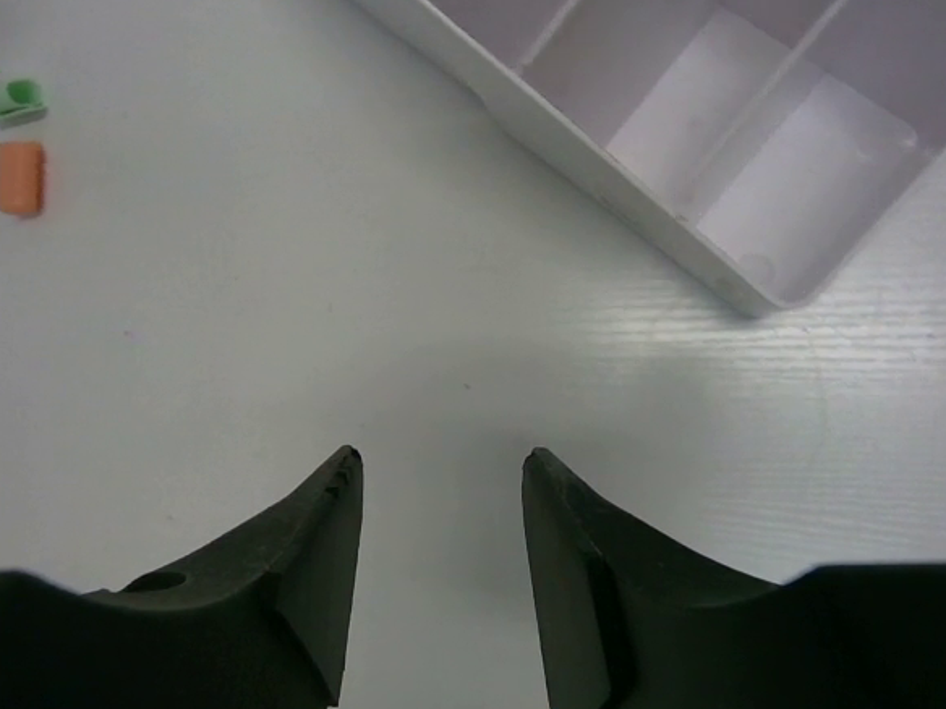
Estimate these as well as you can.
Suppose a camera move to centre the green marker at column 15, row 102 is too large. Which side of centre will the green marker at column 15, row 102 end up on, right or left?
Right.
If this image were displayed mirrored, would the orange marker at column 18, row 159 show up on the right or left half?
Right.
